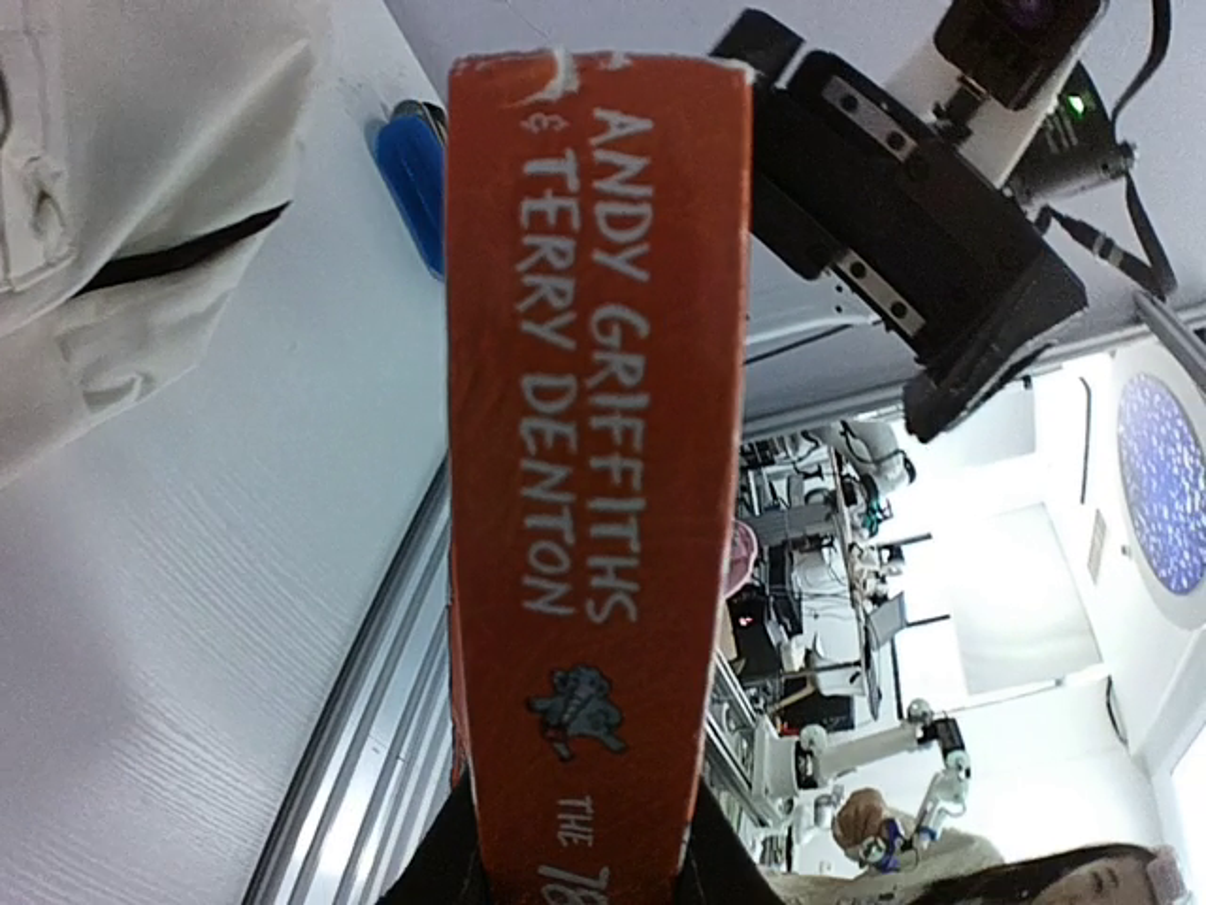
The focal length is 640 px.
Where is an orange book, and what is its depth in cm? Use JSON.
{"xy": [600, 164], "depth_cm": 4.3}
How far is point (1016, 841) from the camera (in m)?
3.189
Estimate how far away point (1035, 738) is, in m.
3.725
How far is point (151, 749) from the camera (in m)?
0.227
